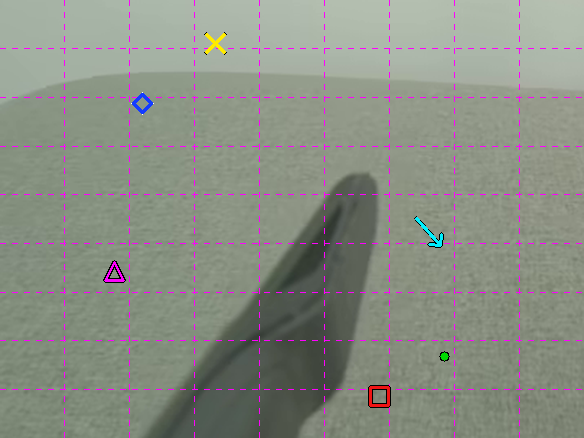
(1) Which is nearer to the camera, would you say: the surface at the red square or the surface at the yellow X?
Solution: The surface at the red square
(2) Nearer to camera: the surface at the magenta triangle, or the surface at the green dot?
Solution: The surface at the green dot
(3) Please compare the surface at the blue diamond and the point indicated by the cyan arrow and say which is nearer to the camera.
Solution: The point indicated by the cyan arrow
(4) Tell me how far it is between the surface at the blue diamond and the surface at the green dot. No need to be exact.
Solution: 28 centimeters
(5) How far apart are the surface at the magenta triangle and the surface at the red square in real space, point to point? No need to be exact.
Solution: 13 centimeters
